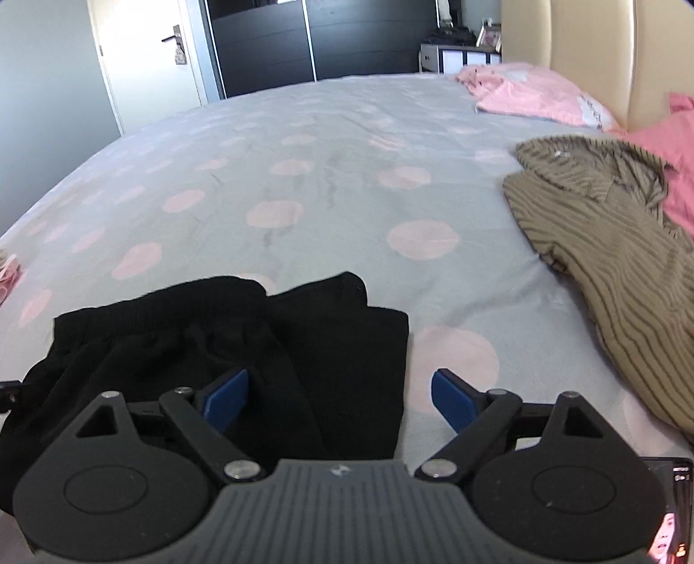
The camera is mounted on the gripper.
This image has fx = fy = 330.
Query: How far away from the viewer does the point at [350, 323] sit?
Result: 20.0 centimeters
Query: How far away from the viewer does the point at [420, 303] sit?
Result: 25.0 centimeters
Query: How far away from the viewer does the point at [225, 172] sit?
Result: 51.6 centimeters
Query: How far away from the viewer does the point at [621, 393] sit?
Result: 16.3 centimeters
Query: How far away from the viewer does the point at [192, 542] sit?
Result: 3.4 centimeters
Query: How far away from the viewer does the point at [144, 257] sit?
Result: 34.6 centimeters
